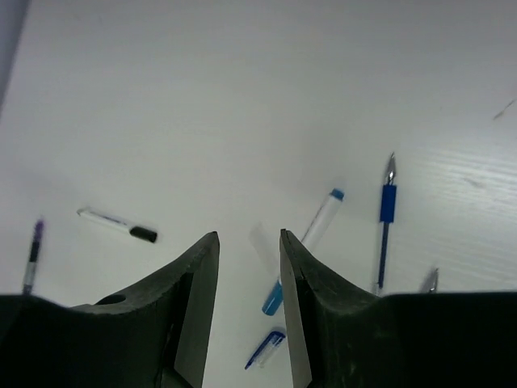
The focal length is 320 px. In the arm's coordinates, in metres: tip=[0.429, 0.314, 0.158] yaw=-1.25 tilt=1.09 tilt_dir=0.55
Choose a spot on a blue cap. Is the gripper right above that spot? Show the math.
Blue cap: pixel (336, 193)
Where the gripper would land: (318, 242)
Error right in the picture ~ 0.018 m
Error up in the picture ~ 0.040 m
Picture right, in the arm's axes = (cos(yaw), sin(yaw)) = (cos(-1.25), sin(-1.25)) = (0.315, -0.949)
Picture up, in the arm's axes = (-sin(yaw), cos(yaw)) = (0.949, 0.315)
Move = error right * picture right + error up * picture up = 0.018 * (0.315, -0.949) + 0.040 * (0.949, 0.315) = (0.044, -0.004) m
Target = tip + move = (0.429, 0.314) + (0.044, -0.004) = (0.473, 0.310) m
Length of the move = sqrt(0.044**2 + (-0.004)**2) = 0.044 m
Lined up (within 0.02 m)? 0.044 >= 0.02, so no
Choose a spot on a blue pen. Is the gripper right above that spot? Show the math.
Blue pen: pixel (270, 345)
Where the gripper would land: (318, 242)
Error right in the picture ~ -0.047 m
Error up in the picture ~ -0.087 m
Picture right, in the arm's axes = (cos(yaw), sin(yaw)) = (cos(-1.25), sin(-1.25)) = (0.315, -0.949)
Picture up, in the arm's axes = (-sin(yaw), cos(yaw)) = (0.949, 0.315)
Move = error right * picture right + error up * picture up = -0.047 * (0.315, -0.949) + (-0.087) * (0.949, 0.315) = (-0.097, 0.017) m
Target = tip + move = (0.429, 0.314) + (-0.097, 0.017) = (0.332, 0.331) m
Length of the move = sqrt((-0.097)**2 + 0.017**2) = 0.098 m
Lined up (within 0.02 m)? 0.098 >= 0.02, so no
